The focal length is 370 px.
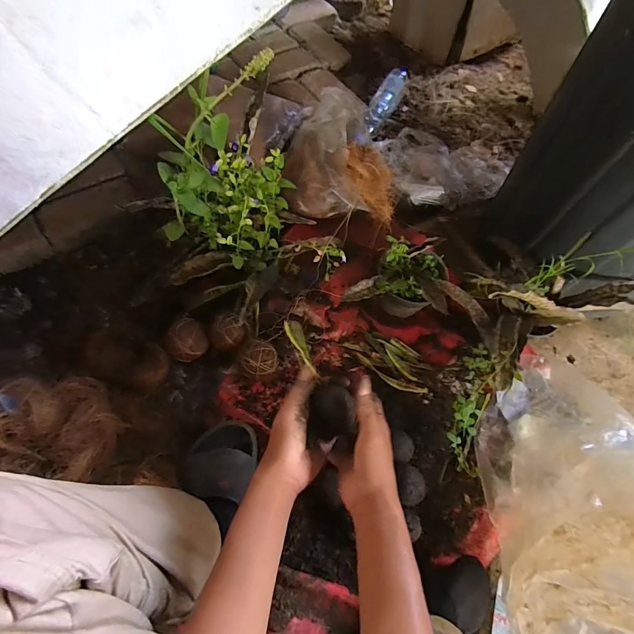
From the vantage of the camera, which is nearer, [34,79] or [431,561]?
[34,79]

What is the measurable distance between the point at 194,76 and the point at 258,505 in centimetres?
53.1

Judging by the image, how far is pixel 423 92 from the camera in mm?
1091

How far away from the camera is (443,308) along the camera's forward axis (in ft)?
1.984

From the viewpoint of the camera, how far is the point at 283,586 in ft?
1.744

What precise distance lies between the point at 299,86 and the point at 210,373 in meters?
0.833

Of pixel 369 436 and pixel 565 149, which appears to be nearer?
pixel 369 436

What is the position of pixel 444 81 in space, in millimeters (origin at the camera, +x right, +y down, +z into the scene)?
(391, -721, 1122)

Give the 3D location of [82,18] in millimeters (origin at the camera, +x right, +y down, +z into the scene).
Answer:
(-263, -335, 412)

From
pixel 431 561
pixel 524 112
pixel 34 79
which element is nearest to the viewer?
pixel 34 79

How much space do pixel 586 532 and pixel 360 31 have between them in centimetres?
140.4

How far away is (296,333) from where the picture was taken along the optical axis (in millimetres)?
463

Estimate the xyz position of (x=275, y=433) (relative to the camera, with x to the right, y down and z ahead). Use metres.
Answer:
(-0.042, 0.119, 0.376)

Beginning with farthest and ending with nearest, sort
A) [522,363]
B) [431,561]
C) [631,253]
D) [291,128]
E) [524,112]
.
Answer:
[524,112]
[291,128]
[522,363]
[631,253]
[431,561]

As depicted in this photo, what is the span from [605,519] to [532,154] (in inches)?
23.31

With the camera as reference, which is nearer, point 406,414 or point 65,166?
point 65,166

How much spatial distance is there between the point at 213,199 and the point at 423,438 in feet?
1.773

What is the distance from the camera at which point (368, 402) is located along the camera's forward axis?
1.222 feet

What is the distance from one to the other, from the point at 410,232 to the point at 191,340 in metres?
0.546

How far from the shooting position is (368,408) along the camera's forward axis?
37.1 cm

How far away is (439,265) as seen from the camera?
2.352ft

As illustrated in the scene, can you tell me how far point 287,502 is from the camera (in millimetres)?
366

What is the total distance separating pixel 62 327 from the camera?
725mm
